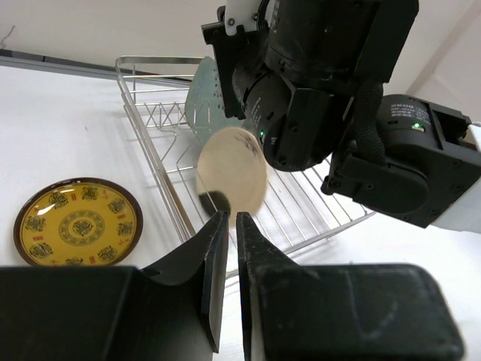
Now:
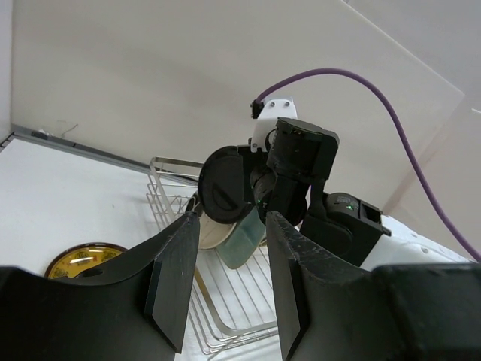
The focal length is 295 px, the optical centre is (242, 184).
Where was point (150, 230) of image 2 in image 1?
[134, 149]
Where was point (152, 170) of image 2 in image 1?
[118, 74]
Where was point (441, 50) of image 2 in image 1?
out of view
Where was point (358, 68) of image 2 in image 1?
out of view
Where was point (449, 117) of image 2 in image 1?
out of view
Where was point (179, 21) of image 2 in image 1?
out of view
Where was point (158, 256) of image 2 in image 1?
on the gripper
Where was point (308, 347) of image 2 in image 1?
on the gripper
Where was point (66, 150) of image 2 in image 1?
[11, 64]
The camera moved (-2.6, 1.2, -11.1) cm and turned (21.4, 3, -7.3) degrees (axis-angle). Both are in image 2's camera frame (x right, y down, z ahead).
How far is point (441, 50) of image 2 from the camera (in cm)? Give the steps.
In image 1: out of view, so can't triangulate
Estimated depth: about 79.9 cm
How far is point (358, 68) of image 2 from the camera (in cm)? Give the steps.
In image 1: out of view, so can't triangulate
Estimated depth: about 76.6 cm
